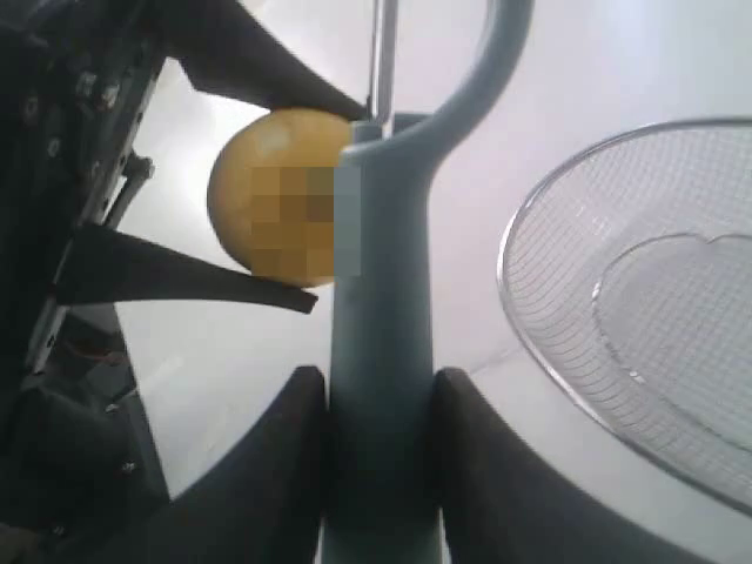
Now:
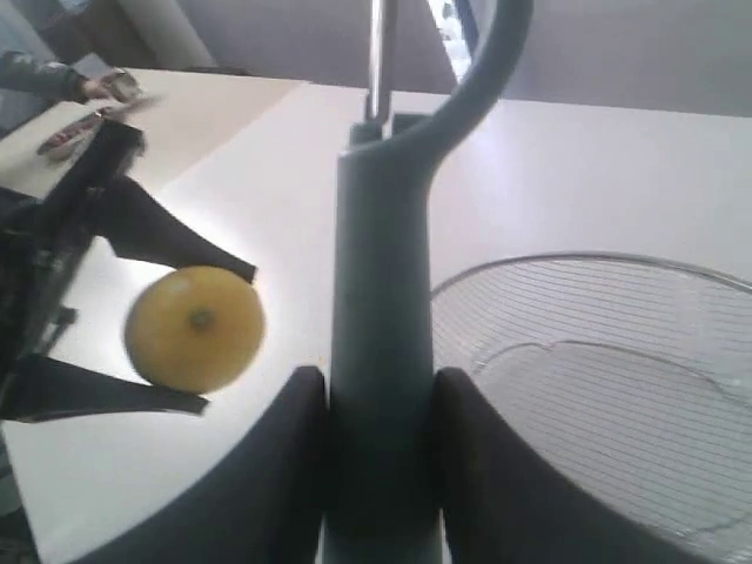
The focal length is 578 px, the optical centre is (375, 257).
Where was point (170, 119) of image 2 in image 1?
out of view
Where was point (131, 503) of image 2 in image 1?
[223, 356]
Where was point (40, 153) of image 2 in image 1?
out of view
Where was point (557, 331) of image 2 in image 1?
[727, 222]
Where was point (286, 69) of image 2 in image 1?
out of view
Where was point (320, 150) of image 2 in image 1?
out of view
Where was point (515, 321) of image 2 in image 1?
[671, 204]
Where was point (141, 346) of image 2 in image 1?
[227, 221]
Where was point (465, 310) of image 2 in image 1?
[608, 187]
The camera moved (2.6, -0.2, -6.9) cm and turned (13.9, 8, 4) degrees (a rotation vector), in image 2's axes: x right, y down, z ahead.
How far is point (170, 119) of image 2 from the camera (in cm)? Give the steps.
Match in image 1: out of view, so can't triangulate
Estimated depth: about 133.3 cm
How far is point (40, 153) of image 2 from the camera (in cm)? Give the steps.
Match in image 1: out of view, so can't triangulate
Estimated depth: about 154.6 cm
